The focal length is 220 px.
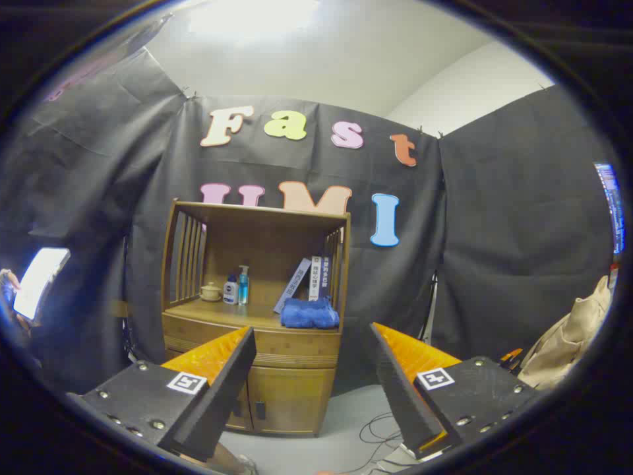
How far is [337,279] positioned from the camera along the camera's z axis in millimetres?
725

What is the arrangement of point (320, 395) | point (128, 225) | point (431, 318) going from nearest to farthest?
1. point (320, 395)
2. point (128, 225)
3. point (431, 318)

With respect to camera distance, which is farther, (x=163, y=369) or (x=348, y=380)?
(x=348, y=380)

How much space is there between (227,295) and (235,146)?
2.813 ft

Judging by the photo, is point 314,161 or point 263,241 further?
point 314,161

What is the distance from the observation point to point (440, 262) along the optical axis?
111.2 cm

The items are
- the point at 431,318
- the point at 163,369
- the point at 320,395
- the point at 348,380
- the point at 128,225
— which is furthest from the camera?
the point at 431,318

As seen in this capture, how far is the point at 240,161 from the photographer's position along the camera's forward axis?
3.265 feet

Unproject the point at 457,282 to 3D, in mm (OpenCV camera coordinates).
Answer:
(770, 271, 967)

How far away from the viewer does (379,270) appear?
3.379 feet

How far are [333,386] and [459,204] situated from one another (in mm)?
1408

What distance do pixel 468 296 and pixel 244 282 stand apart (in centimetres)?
110.6

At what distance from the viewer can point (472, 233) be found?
94.8cm

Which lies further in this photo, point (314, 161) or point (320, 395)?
point (314, 161)

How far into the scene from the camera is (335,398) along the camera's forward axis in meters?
0.92

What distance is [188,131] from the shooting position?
0.94m

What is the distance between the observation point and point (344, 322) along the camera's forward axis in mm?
942

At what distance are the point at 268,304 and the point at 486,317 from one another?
1.07 metres

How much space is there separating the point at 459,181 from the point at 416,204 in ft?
1.18

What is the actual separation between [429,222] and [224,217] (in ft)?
3.45

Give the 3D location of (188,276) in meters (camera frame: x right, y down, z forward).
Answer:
(-0.494, 0.169, 0.720)

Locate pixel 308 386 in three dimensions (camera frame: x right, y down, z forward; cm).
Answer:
(-2.4, 53.7, 52.6)

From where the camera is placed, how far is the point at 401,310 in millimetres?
1018
